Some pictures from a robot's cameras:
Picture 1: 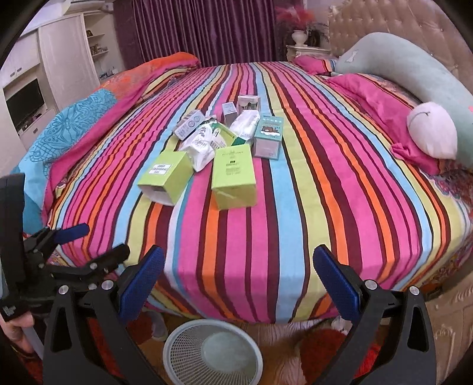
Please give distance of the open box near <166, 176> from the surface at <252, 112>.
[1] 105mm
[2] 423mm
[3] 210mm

3

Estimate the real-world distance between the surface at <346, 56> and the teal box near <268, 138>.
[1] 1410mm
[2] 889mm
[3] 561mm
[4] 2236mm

2

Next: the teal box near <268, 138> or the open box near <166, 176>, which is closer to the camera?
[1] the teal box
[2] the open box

2

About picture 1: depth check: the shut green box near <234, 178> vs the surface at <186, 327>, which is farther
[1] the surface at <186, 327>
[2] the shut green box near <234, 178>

1

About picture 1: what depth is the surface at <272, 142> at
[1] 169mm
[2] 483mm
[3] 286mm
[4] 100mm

3

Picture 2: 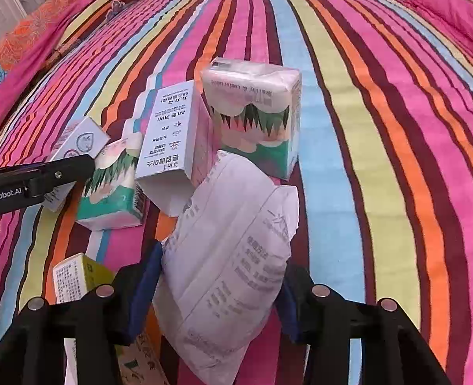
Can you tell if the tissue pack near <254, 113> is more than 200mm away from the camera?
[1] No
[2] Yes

1

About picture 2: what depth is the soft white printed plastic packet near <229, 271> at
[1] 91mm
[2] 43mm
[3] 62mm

1

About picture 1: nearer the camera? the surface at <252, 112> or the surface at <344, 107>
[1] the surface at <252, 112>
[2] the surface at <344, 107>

1

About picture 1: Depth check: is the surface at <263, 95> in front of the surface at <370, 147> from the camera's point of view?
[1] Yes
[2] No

2

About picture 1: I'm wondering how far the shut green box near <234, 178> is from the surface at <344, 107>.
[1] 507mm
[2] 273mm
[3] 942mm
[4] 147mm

1

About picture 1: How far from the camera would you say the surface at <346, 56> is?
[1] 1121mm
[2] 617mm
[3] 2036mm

2

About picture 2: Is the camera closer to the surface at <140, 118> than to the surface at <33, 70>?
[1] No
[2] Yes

2

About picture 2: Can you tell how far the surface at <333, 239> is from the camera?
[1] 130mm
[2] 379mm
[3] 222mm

1

